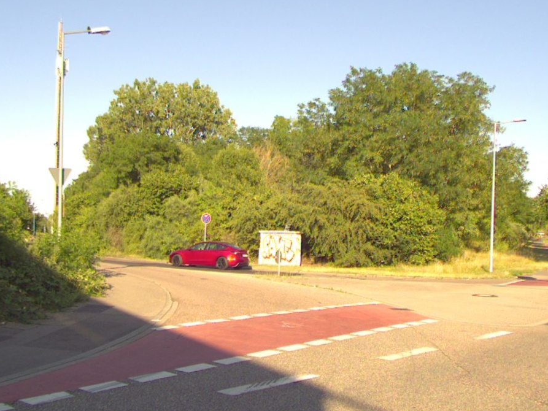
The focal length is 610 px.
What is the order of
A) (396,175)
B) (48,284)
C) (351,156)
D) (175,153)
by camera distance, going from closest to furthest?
(48,284) < (396,175) < (351,156) < (175,153)

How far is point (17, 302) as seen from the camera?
10891 millimetres

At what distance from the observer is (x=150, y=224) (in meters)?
42.7

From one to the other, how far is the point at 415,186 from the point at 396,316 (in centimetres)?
3051

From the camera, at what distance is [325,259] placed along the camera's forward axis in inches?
1547

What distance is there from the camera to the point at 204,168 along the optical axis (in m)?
51.7

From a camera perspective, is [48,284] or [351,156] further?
[351,156]

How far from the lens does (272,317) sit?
12245mm

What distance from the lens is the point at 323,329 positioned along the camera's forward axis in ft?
35.6

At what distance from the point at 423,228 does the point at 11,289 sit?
29994 mm

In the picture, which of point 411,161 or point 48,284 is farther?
point 411,161

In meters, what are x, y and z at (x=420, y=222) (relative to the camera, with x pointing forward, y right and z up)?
(36.96, 8.58, -1.00)

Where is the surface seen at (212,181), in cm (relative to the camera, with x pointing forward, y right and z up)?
(4750, -486, 180)

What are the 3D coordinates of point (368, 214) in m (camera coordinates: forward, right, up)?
(37.52, 5.67, -0.55)

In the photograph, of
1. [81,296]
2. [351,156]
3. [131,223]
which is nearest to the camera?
[81,296]

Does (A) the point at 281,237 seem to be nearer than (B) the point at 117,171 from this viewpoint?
Yes

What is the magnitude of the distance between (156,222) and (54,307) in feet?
104

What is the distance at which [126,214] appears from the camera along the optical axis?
45.1 meters

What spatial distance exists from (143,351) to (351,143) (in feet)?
140

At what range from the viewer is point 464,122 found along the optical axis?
4824 cm

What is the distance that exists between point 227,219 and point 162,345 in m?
33.1

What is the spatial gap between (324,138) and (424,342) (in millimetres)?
43852

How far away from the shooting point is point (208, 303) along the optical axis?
1398 cm
